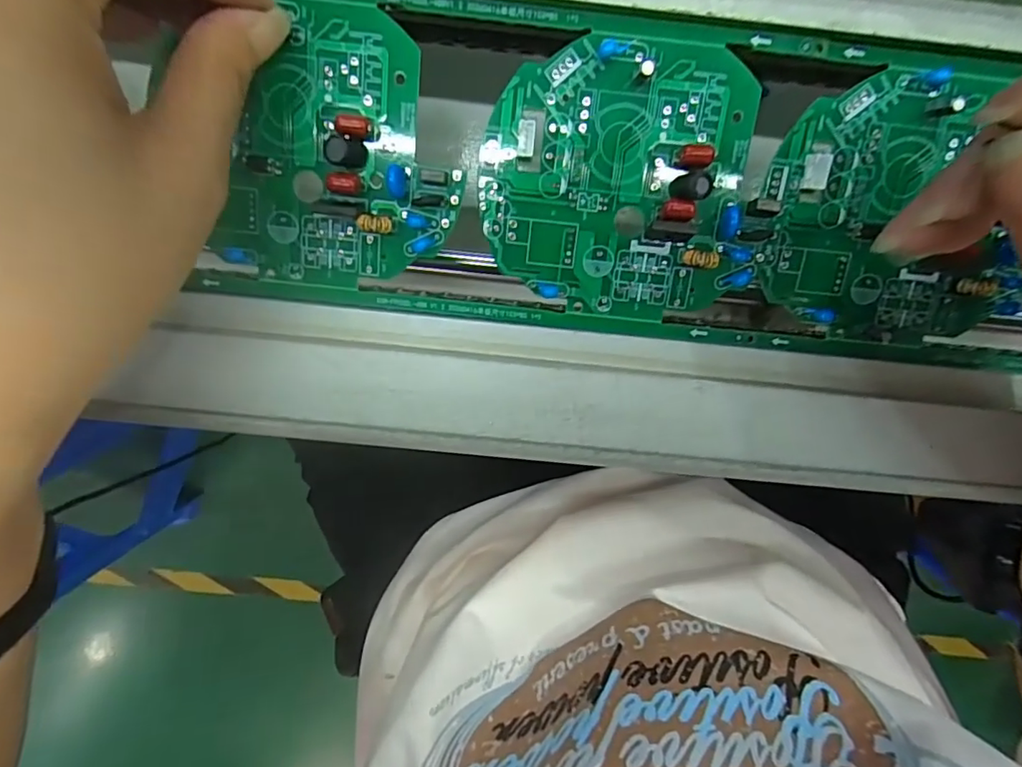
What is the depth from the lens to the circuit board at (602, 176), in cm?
17.7
